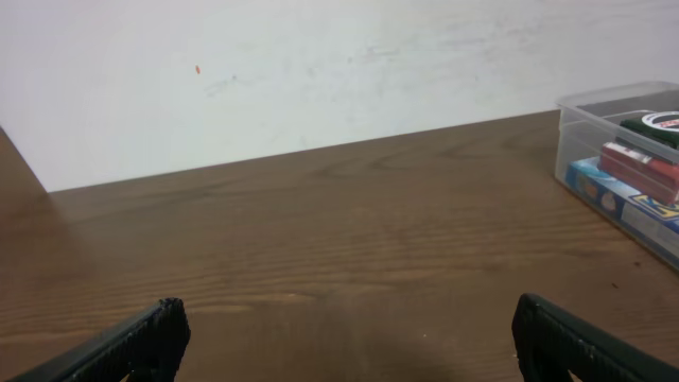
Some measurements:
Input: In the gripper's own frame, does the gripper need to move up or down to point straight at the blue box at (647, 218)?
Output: Down
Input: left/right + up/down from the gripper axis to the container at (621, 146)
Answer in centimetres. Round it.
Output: Right 28 centimetres, down 4 centimetres
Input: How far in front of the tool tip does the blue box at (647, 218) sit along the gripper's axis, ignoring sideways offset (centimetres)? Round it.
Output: 20 centimetres
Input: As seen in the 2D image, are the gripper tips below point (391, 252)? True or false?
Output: True
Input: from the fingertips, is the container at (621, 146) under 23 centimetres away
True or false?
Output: False
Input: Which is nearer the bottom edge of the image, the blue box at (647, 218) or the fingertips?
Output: The fingertips
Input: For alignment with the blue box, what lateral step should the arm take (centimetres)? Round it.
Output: Right 28 centimetres
